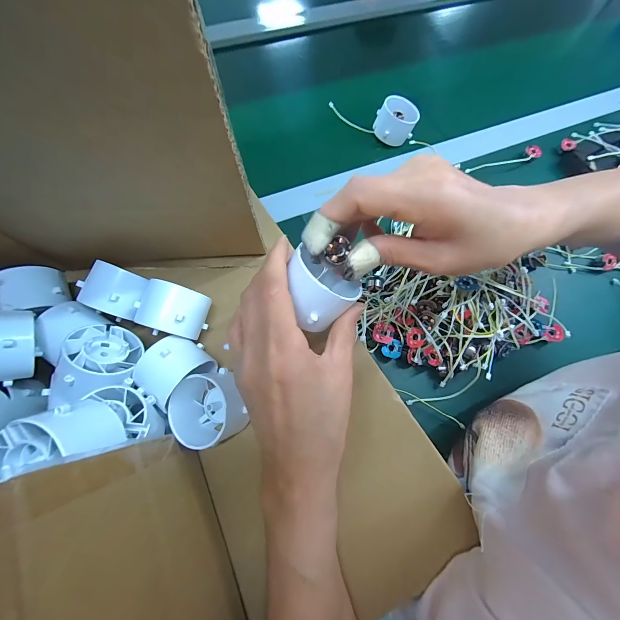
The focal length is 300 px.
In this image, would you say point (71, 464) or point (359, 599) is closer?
point (71, 464)

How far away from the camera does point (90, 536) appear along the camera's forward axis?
11.4cm

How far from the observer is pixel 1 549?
0.085 meters

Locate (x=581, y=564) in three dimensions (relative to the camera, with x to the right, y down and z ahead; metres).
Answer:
(0.117, 0.110, 0.129)

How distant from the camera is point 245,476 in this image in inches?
9.27

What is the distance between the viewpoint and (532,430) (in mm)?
216

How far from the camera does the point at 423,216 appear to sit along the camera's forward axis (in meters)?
0.144

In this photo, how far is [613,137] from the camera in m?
0.431

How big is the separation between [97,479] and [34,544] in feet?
0.109

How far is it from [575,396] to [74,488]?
11.62 inches

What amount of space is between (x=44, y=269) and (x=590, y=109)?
745mm

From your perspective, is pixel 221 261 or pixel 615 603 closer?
pixel 615 603

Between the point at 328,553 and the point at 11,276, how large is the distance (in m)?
0.295

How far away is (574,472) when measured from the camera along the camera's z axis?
156 mm

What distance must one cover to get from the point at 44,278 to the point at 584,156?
62.8cm

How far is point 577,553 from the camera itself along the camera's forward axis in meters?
0.132

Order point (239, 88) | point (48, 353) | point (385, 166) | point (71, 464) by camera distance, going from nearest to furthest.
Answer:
1. point (71, 464)
2. point (48, 353)
3. point (385, 166)
4. point (239, 88)

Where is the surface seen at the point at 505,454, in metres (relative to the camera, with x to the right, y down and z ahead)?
(0.138, 0.102, 0.211)

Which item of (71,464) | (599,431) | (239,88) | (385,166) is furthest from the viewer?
(239,88)

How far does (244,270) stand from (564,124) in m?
0.544

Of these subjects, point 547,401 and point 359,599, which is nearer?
point 359,599

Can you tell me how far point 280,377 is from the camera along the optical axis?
150 mm

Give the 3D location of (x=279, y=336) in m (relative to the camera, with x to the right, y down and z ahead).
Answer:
(-0.015, 0.014, 0.152)
